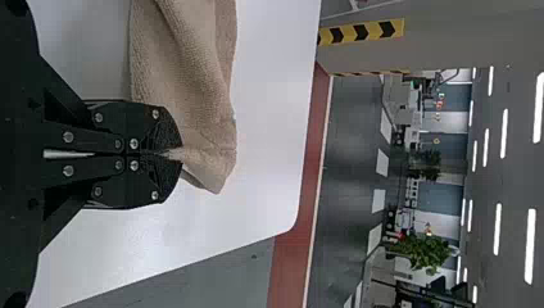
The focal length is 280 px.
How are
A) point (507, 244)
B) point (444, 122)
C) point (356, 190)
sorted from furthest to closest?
1. point (444, 122)
2. point (507, 244)
3. point (356, 190)

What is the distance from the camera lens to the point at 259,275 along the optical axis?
2065 millimetres

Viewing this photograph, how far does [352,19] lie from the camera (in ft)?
6.94

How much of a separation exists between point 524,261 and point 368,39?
546.9 centimetres

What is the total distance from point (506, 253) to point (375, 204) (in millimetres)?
2824

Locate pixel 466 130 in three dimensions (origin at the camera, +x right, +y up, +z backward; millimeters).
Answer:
(7649, 909, -11113)

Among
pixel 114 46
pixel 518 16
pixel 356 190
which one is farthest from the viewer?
pixel 356 190

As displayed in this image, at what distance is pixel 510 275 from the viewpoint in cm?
559.1

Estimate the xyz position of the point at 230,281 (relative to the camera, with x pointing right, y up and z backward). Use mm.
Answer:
(-288, -808, -1739)

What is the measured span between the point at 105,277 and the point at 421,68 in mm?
2839

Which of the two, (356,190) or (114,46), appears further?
(356,190)

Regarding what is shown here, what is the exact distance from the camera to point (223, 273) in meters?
1.67

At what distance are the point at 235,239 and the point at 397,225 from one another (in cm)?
918.2

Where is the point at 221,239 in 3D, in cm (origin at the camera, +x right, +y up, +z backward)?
(-7.2, -11.4, -36.7)

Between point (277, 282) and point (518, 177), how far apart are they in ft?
19.39

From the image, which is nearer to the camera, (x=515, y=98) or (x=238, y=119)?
(x=238, y=119)

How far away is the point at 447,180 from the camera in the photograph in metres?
11.74

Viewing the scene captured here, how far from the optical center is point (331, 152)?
3.41m

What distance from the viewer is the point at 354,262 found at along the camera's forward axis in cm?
499.6

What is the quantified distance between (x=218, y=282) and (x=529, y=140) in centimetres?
642.8

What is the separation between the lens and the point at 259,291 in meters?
2.09

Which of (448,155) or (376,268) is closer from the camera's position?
(376,268)

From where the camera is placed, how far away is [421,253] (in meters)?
7.54
